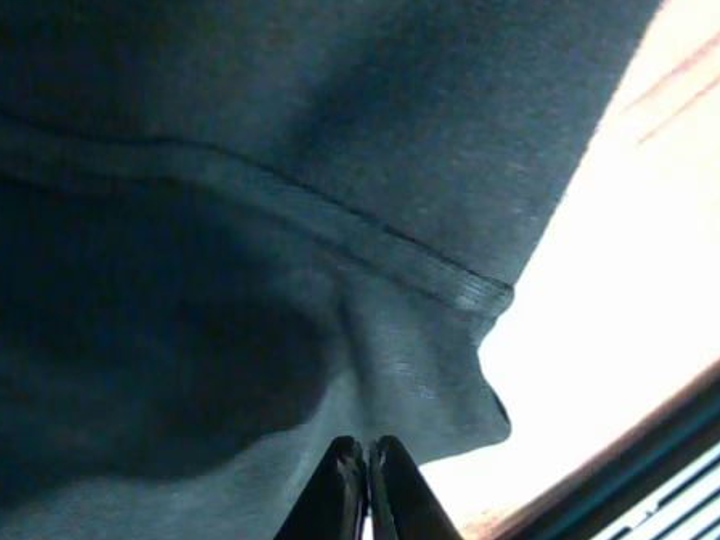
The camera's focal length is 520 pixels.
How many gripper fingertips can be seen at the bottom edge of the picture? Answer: Two gripper fingertips are visible.
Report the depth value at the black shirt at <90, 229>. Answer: 0.100 meters
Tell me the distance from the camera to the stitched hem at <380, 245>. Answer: 0.116 meters
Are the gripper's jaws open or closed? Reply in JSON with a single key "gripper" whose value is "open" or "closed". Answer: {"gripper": "closed"}
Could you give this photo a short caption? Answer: Dark fabric on a pale wooden surface
